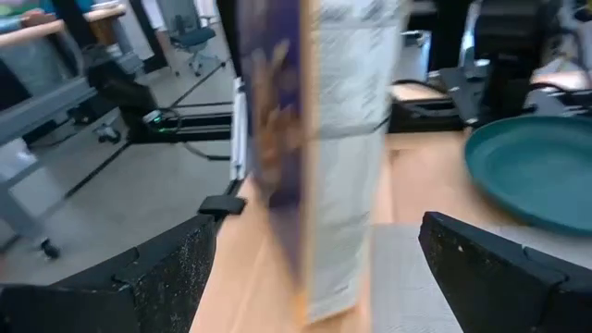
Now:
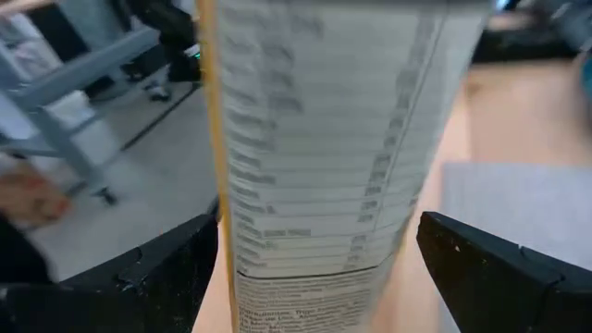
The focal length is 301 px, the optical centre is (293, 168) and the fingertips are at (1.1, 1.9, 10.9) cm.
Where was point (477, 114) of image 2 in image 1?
[397, 176]
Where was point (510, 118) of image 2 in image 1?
[420, 183]
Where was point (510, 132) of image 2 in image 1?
[420, 196]
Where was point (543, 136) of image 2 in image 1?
[444, 201]
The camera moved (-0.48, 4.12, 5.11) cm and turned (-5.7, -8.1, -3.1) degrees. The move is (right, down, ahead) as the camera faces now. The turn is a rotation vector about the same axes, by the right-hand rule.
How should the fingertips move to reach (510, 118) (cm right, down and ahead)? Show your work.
Same point in image 1: (420, 183)
Lens distortion: small
Corrected for the turn = (420, 183) rotated by (5.7, 8.1, 3.1) degrees = (473, 162)
Disparity in y = 162 - 118 = 44 px
Pixels from centre = 162 - 168 = -6 px
Depth = (focal length · move down - pixels from centre · move ahead) / disparity = (301 · 4.12 - (-6) · 5.11) / 44 = (1240.12 - (-30.66)) / 44 = 1270.78 / 44 = 28.9 cm
Right of the camera ≈ 21.1 cm
Down from the camera ≈ -4.8 cm
Offset = (right, down, depth) - fingertips = (21.1, -4.8, 28.9) - (1.1, 1.9, 10.9) = (20.0, -6.7, 18.0) cm
Would closing now pinch that exact spot? no
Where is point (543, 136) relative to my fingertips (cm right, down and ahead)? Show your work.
Same point in image 1: (444, 201)
Lens distortion: small
Corrected for the turn = (444, 201) rotated by (5.7, 8.1, 3.1) degrees = (499, 182)
Disparity in y = 182 - 136 = 46 px
Pixels from centre = 182 - 168 = 14 px
Depth = (focal length · move down - pixels from centre · move ahead) / disparity = (301 · 4.12 - 14 · 5.11) / 46 = (1240.12 - 71.54) / 46 = 1168.58 / 46 = 25.4 cm
Right of the camera ≈ 21.4 cm
Down from the camera ≈ -2.8 cm
Offset = (right, down, depth) - fingertips = (21.4, -2.8, 25.4) - (1.1, 1.9, 10.9) = (20.3, -4.7, 14.5) cm
Would closing now pinch that exact spot? no
